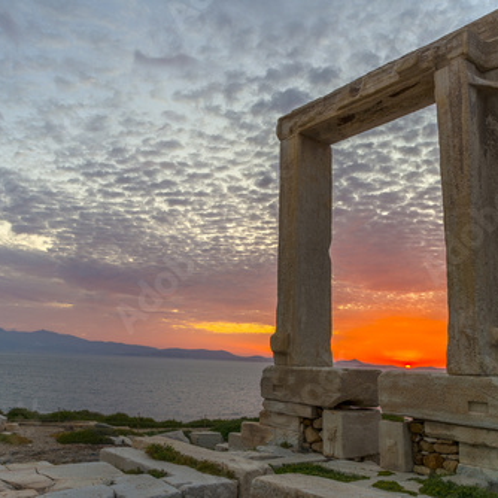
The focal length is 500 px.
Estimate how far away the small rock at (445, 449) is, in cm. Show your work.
Endpoints: (433, 448), (458, 449)
Physical span: about 31.4 cm
Apparent span = sqrt((458 - 433)^2 + (449 - 448)^2) = 25 px
Distance = focal length * physical span / apparent span = 500 * 31.4 / 25 = 628.0 cm
